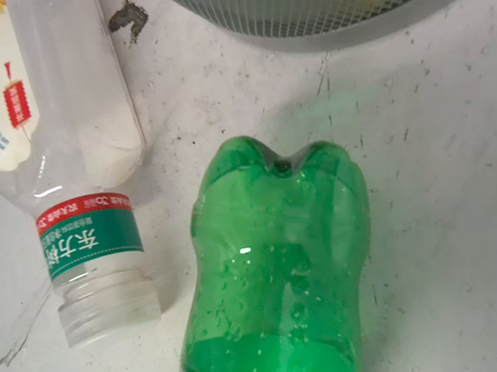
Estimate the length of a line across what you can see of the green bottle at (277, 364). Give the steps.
True size ≈ 5.5 cm
Endpoints: (181, 359), (359, 370)
Size in the image = sqrt((359 - 181)^2 + (370 - 359)^2) = 178 px
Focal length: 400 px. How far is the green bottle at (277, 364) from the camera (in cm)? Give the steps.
Distance = focal length * true size / size in the image = 400 * 5.5 / 178 = 12.4 cm
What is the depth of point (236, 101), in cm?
19.4
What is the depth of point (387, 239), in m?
0.155
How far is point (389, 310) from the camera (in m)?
0.153
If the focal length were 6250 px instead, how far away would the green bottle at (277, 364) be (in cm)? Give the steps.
Distance = focal length * true size / size in the image = 6250 * 5.5 / 178 = 193.1 cm
